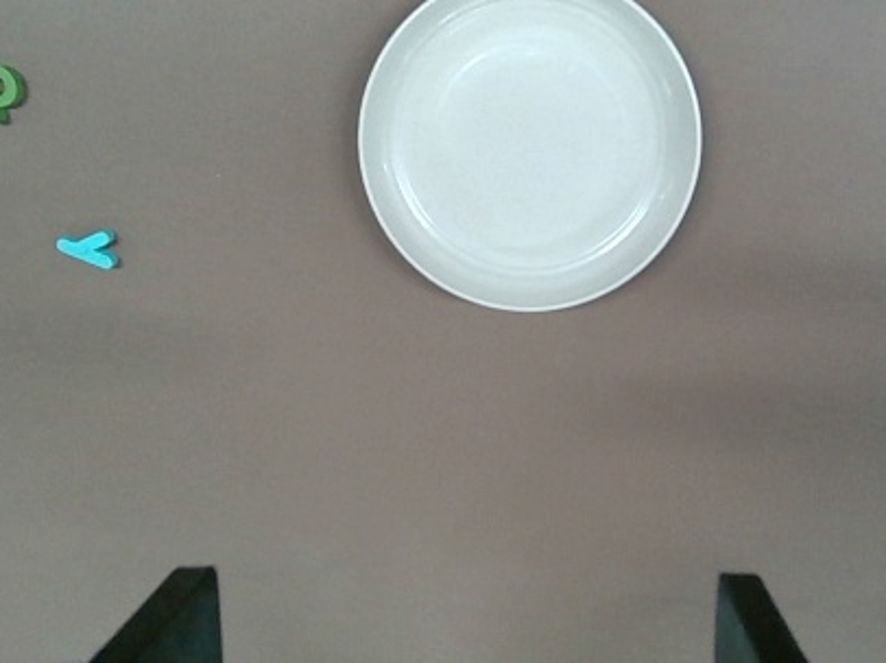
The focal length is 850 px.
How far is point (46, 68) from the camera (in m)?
0.495
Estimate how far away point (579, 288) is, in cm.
51.9
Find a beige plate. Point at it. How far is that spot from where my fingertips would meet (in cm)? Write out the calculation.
Where the fingertips would meet: at (475, 592), depth ≈ 16.4 cm
Beige plate: at (531, 136), depth ≈ 50.6 cm
Ahead = object depth - fingertip depth = 50.6 - 16.4 = 34.2 cm
Right of the fingertips ≈ 1.1 cm
Down from the fingertips ≈ -14.9 cm
Straight-line distance = √(ahead² + right² + down²) = √(34.2² + 1.1² + (-14.9)²) = 37.3 cm
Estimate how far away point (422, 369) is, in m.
0.551
